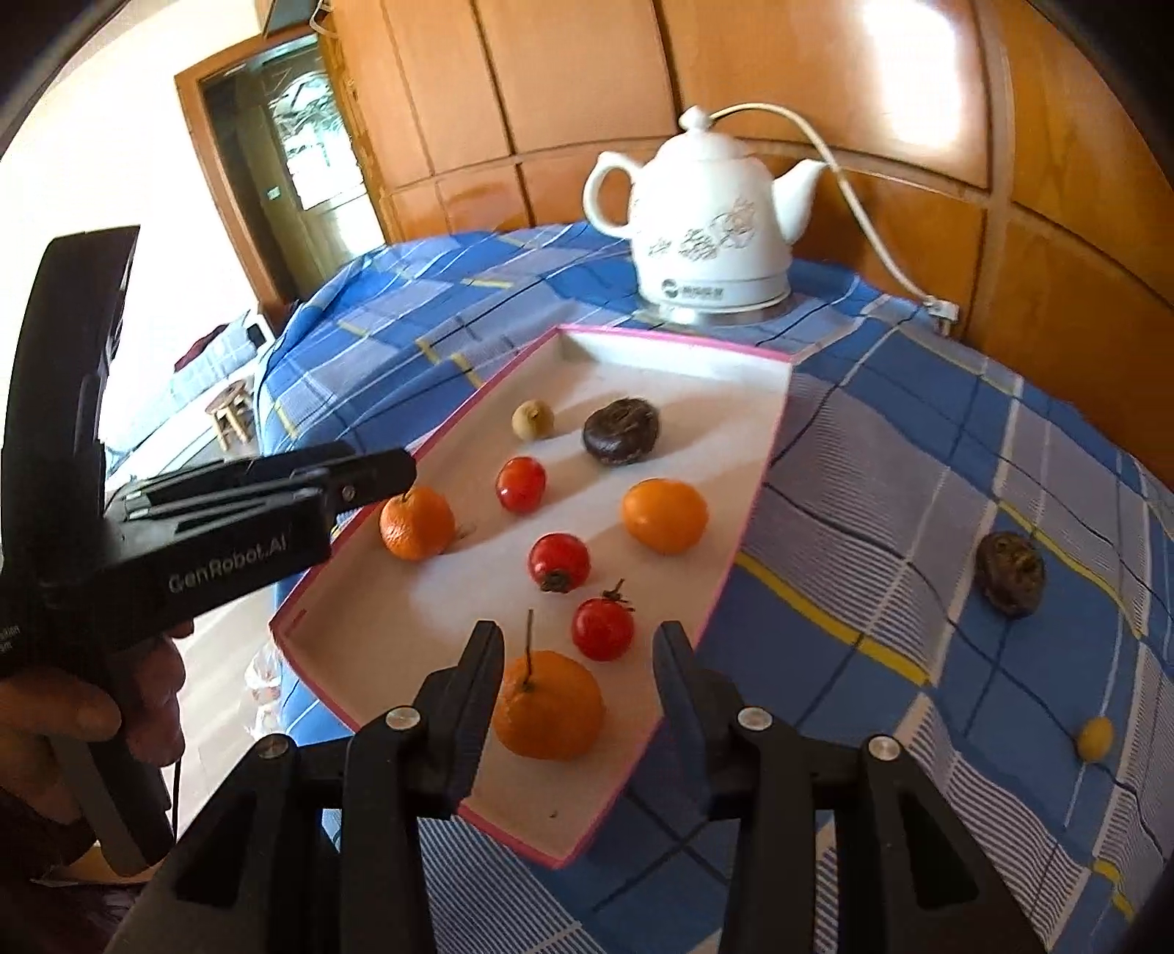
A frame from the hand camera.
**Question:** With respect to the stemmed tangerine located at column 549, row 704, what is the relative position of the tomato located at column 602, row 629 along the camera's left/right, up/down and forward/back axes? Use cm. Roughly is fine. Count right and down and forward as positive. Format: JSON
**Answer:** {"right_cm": 2, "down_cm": -2, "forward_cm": 3}

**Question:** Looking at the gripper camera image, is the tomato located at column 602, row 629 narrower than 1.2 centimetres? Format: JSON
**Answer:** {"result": false}

